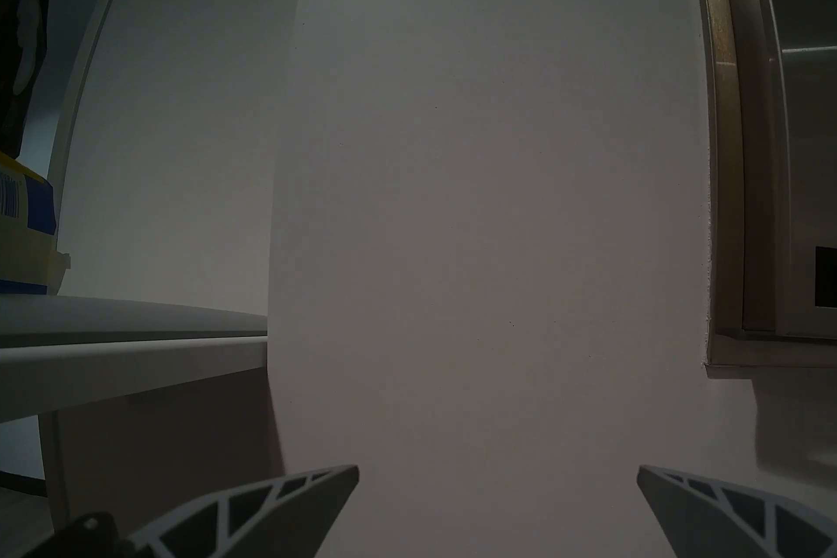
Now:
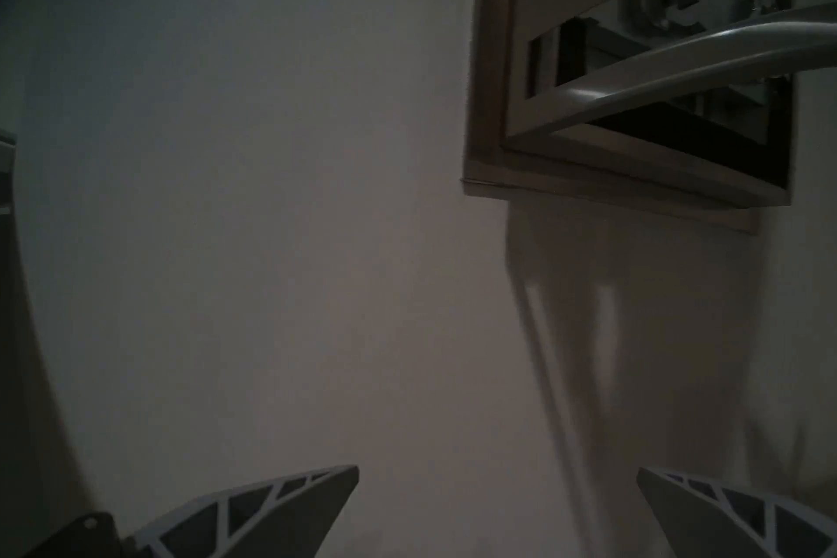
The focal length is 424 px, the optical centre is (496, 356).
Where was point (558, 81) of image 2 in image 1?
[814, 271]
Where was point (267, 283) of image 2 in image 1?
[521, 475]
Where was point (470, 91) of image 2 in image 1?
[711, 273]
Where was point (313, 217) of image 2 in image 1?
[565, 412]
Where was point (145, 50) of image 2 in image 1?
[403, 255]
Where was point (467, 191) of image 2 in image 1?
[710, 375]
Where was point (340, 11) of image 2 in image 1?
[585, 209]
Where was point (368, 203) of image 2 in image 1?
[616, 395]
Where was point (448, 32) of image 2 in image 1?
[686, 217]
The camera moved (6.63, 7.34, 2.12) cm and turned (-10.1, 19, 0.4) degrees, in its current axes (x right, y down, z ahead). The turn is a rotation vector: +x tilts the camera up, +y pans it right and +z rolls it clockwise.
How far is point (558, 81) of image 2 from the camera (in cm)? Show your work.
Same point in image 1: (814, 271)
Lens distortion: too large to triangulate
Depth by eye ≈ 24.6 cm
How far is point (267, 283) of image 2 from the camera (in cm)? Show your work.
Same point in image 1: (521, 475)
Lens distortion: too large to triangulate
Depth by eye ≈ 25.0 cm
